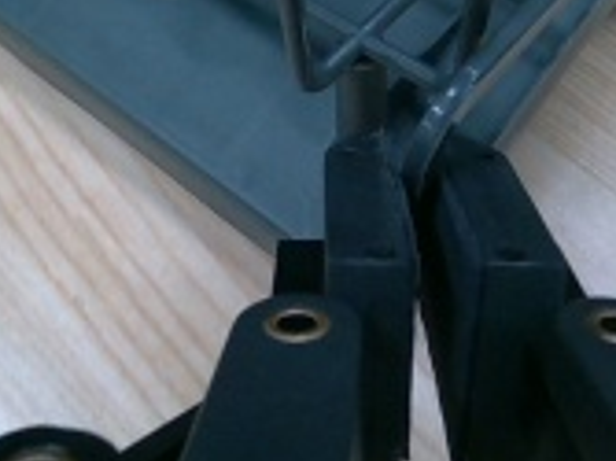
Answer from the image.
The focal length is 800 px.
1. For the log: distance between the surface at x=79, y=189 and the surface at x=514, y=455 in cm? No need to be exact. Answer in JSON.
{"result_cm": 10}
2. What's the depth to the surface at x=492, y=337 in cm? No need to be exact. Answer in JSON.
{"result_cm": 7}
3. Verify: the surface at x=248, y=363 has smaller depth from the camera than the surface at x=79, y=189. Answer in JSON.
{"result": true}
4. From this vantage point, how far off is the surface at x=514, y=455 in cm? No need to be exact. Answer in JSON.
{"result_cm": 8}
